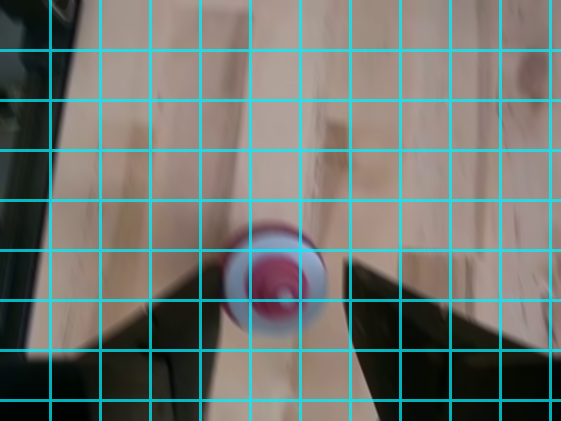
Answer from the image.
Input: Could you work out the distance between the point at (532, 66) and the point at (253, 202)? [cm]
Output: 17.1
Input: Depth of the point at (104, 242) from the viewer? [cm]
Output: 18.7
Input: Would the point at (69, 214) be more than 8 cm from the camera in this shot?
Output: Yes.
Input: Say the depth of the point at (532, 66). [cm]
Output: 21.9
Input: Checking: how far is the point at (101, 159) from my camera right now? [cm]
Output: 19.1
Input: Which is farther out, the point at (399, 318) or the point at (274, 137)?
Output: point at (274, 137)
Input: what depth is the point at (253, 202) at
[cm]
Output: 19.6
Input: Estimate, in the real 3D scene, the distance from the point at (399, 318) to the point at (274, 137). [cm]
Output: 14.2
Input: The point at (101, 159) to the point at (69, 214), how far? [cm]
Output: 3.3
